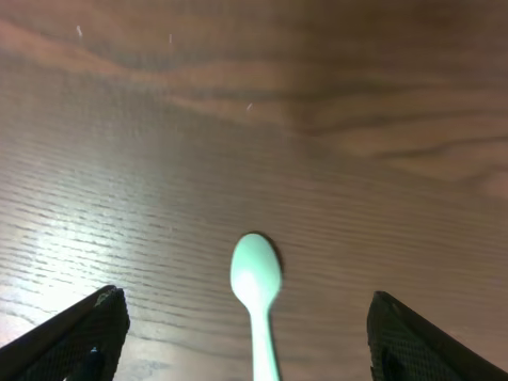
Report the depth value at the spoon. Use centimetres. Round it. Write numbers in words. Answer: Twenty-three centimetres
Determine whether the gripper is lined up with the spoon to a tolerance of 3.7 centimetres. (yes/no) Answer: No
